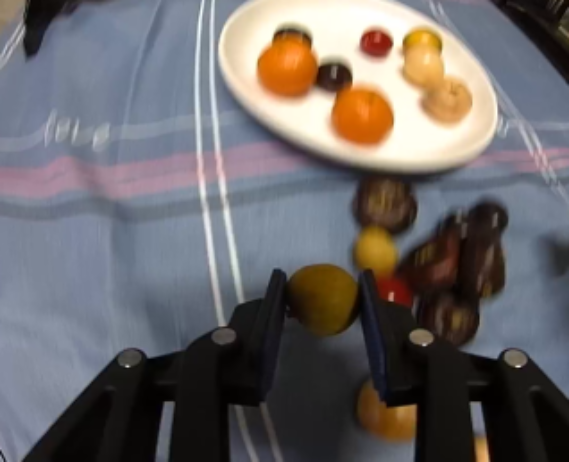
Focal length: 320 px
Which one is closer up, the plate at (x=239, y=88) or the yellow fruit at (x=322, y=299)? the yellow fruit
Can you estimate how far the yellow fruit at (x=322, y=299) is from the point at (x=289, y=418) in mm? 92 millimetres
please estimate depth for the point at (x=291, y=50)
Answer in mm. 202 millimetres
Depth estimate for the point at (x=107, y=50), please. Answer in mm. 251 millimetres
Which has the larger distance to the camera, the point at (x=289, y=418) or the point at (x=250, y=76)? the point at (x=250, y=76)
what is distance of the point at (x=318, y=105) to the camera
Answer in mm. 235 millimetres
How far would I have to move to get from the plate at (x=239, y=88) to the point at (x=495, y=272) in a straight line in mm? 196 millimetres
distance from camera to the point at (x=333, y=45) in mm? 271 millimetres
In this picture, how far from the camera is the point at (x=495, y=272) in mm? 140 millimetres
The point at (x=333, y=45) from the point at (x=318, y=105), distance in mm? 93 millimetres
